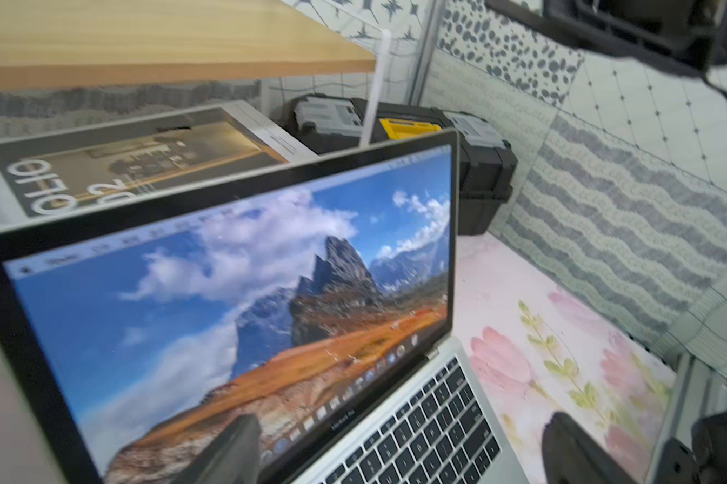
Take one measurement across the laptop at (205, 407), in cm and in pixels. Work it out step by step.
Actual size ≈ 31.8 cm
Edge pixels: (47, 443), (462, 349)
Size in the image = √((462 − 47)² + (443 − 349)²) = 426 px
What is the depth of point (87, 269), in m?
0.159
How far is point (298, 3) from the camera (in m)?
0.580
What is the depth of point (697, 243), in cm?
58.9
